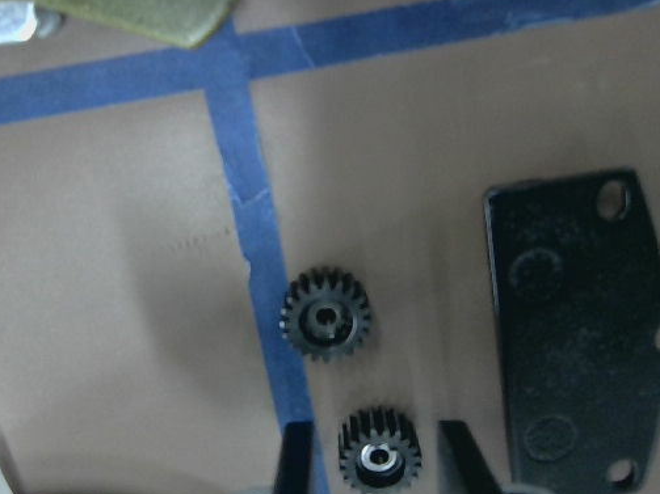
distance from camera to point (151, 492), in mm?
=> about 170 mm
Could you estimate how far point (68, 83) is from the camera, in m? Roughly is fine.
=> about 0.14 m
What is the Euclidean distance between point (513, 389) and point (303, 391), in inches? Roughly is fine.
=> about 2 in
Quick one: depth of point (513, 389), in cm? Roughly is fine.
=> about 15 cm
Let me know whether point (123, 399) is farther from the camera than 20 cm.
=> no
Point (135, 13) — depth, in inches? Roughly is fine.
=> about 5 in
